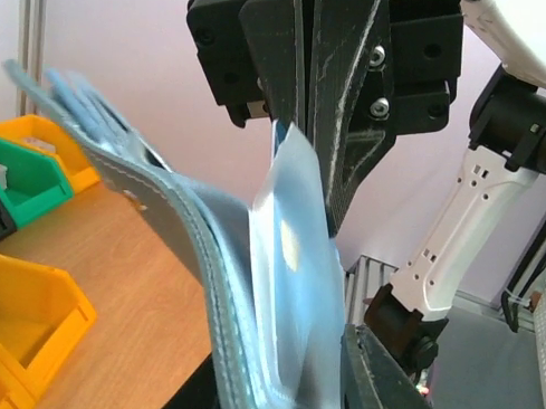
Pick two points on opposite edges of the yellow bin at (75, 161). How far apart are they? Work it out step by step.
Physical span ≈ 18.6 cm
Edges: (9, 121), (98, 180)
Span in pixels = √((98 − 9)² + (180 − 121)²) = 107 px
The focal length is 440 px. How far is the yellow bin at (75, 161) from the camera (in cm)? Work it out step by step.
Distance = focal length × physical span ÷ span in pixels = 440 × 18.6 ÷ 107 = 76.5 cm
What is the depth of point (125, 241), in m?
0.680
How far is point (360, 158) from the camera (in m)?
0.151
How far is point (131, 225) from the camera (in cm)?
72.3
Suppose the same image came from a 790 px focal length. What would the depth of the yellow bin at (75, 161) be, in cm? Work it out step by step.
Distance = focal length × physical span ÷ span in pixels = 790 × 18.6 ÷ 107 = 137.3 cm
